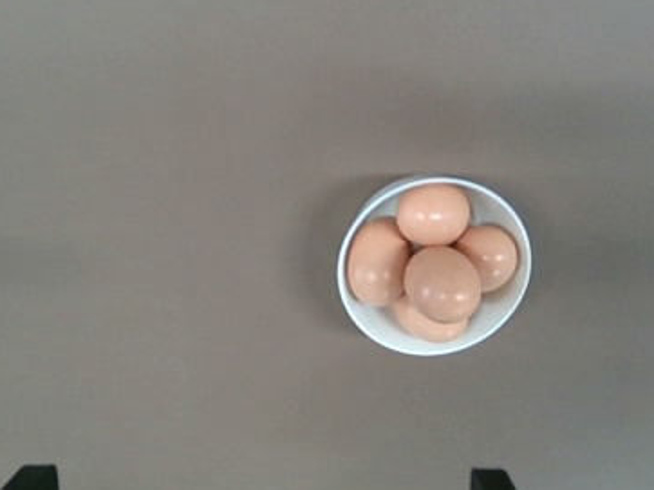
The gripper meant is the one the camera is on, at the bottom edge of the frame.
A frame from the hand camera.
<question>How much distance separates the camera from the orange-brown egg at pixel (378, 254)?</question>
<answer>0.417 meters</answer>
<question>How far forward is the white bowl at pixel (378, 324), measured from the fingertips along where the gripper points?</question>
<answer>0.275 meters</answer>
<question>Calculate the gripper-frame translation, excluding approach, that aligns the gripper with the orange-brown egg at pixel (378, 254).</question>
<answer>0.050 meters to the right / 0.015 meters up</answer>
<question>The white bowl at pixel (378, 324) - right of the hand or not?</question>
<answer>Yes</answer>
